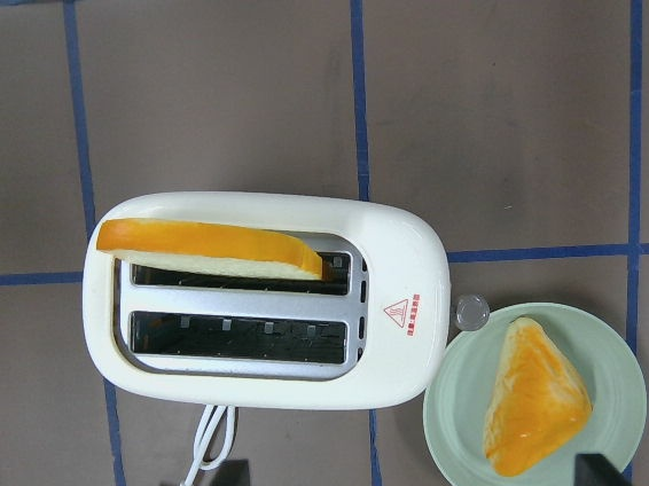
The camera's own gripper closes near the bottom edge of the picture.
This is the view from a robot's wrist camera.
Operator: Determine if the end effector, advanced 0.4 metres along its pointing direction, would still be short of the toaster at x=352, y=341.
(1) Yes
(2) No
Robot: (2)
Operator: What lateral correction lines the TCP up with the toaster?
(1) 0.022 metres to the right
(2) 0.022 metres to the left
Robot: (2)
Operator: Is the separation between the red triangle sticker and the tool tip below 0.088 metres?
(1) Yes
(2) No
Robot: (2)
